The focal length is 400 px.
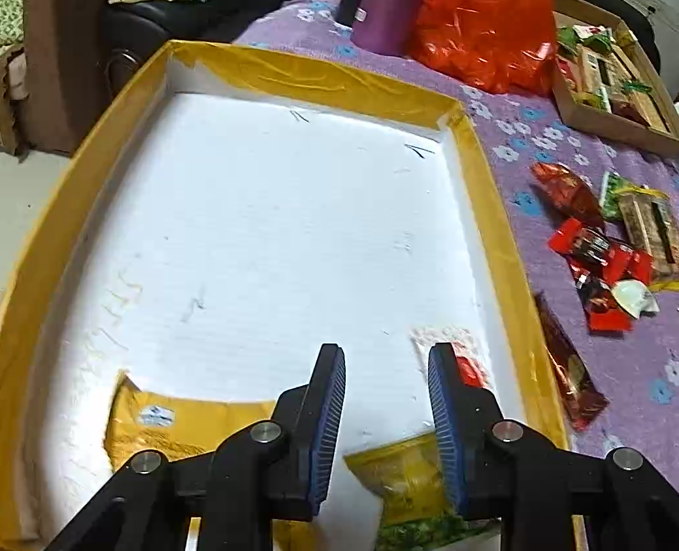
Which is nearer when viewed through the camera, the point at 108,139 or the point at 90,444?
the point at 90,444

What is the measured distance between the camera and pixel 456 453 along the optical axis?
74 mm

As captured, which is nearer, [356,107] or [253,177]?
[253,177]

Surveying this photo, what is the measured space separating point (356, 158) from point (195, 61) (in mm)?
141

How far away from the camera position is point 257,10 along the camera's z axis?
1.201 metres

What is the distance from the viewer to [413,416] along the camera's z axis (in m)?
0.176

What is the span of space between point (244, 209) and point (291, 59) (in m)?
0.126

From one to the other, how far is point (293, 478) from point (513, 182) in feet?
0.978

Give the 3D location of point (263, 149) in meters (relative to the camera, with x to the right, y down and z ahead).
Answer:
(-0.051, -0.081, 0.252)

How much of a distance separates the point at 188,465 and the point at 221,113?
0.249 meters

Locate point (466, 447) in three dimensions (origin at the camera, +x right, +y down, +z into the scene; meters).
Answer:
(0.025, 0.036, 0.074)

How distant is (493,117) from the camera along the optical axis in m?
0.352

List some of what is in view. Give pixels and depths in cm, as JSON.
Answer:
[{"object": "yellow-green packet", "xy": [418, 502], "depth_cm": 12.6}, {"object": "yellow-rimmed tray", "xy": [490, 215], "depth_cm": 22.3}]

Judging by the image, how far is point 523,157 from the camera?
0.324m

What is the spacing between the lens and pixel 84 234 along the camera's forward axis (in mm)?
181

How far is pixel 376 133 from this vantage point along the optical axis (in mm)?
290

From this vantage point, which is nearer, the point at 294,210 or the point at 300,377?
the point at 300,377

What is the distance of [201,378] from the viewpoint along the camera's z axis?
6.46 inches
